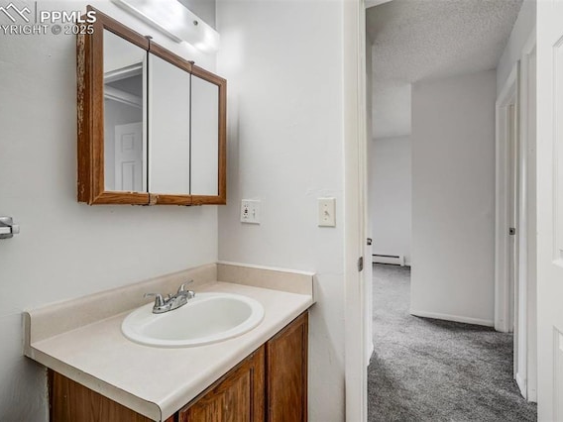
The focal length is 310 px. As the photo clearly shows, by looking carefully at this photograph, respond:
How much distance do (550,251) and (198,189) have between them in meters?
1.27

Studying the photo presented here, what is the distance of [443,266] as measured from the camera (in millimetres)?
2978

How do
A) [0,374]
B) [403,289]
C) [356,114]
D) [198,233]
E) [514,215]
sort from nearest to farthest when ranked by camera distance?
[0,374], [356,114], [198,233], [514,215], [403,289]

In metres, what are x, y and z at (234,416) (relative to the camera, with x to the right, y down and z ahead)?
(-0.13, 0.58, 0.87)

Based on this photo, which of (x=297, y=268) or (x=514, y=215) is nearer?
(x=297, y=268)

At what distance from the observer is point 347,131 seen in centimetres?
124

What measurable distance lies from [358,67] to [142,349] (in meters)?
1.27

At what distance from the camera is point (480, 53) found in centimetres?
248

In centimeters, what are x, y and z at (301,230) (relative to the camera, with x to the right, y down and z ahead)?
(9, 9, 135)

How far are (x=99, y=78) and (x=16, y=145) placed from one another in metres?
0.31

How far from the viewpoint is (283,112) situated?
4.57ft

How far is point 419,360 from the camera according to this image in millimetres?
2177

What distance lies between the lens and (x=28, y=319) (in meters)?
0.88

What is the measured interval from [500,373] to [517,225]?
0.99 metres

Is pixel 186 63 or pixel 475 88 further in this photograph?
pixel 475 88

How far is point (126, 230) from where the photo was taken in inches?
45.3

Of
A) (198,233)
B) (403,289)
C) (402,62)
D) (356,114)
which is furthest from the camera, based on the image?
(403,289)

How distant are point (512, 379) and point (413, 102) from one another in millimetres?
2479

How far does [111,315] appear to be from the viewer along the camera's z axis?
1079 millimetres

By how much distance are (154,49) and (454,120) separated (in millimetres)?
2750

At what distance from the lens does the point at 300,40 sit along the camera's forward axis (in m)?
1.35

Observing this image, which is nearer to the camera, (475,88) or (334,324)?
(334,324)

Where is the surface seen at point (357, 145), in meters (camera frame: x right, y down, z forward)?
(0.31, -0.27, 1.25)
